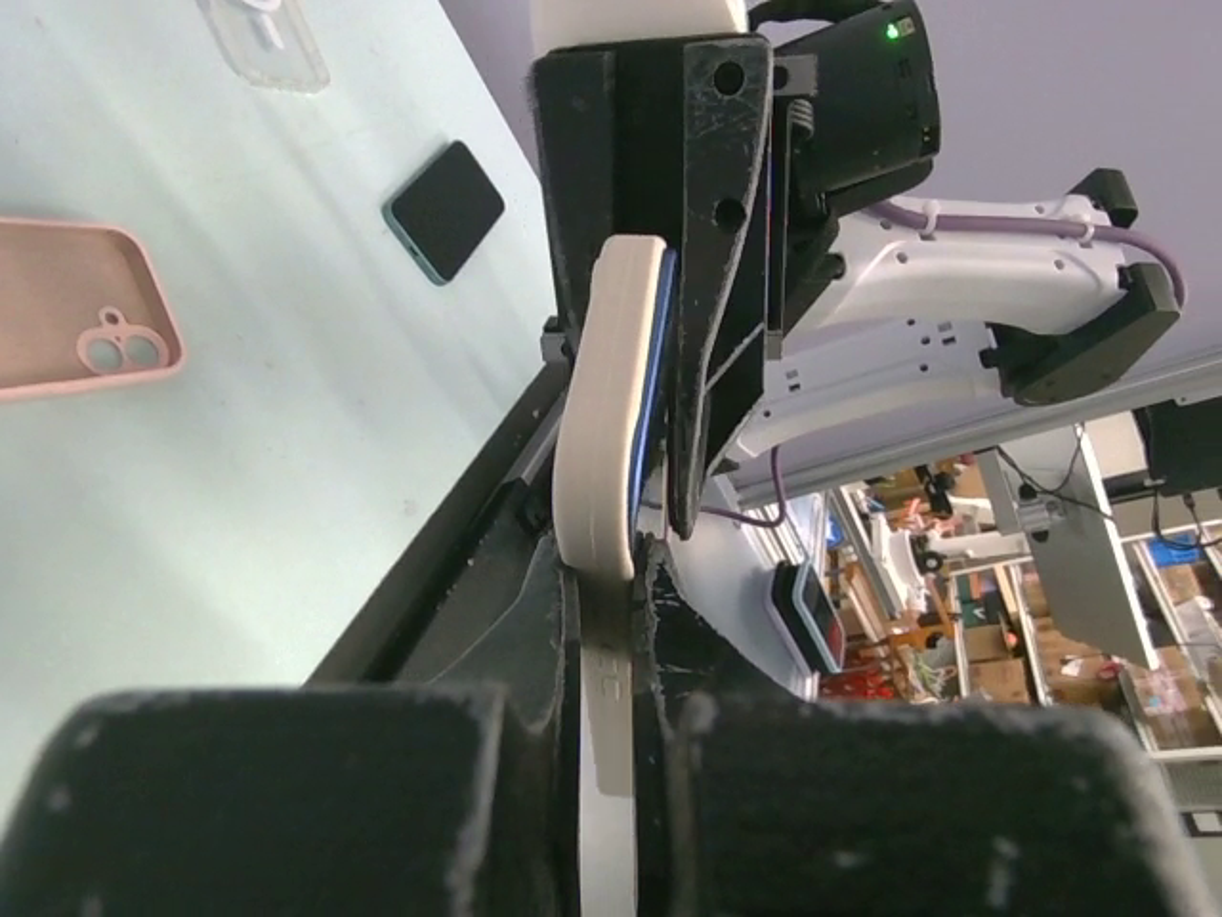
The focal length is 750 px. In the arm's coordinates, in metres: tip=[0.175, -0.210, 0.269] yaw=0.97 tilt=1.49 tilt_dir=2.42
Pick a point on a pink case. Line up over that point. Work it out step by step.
Pink case: at (86, 323)
Going straight down, the gripper lands at: (32, 720)
Offset right in the picture ≈ -0.040 m (measured in the arm's xy plane; from this camera angle, the point appears right of the landing spot)
Offset up in the picture ≈ 0.164 m
Picture right, in the arm's axes = (cos(yaw), sin(yaw)) = (cos(0.97), sin(0.97)) = (0.565, 0.825)
Picture up, in the arm's axes = (-sin(yaw), cos(yaw)) = (-0.825, 0.565)
Move = offset right × picture right + offset up × picture up = -0.040 × (0.565, 0.825) + 0.164 × (-0.825, 0.565) = (-0.158, 0.060) m
Target = tip + move = (0.175, -0.210) + (-0.158, 0.060) = (0.017, -0.150) m
Distance to move = √((-0.158)² + 0.060²) = 0.169 m
Lined up before the move (within 0.02 m)? 0.169 ≥ 0.02, so no
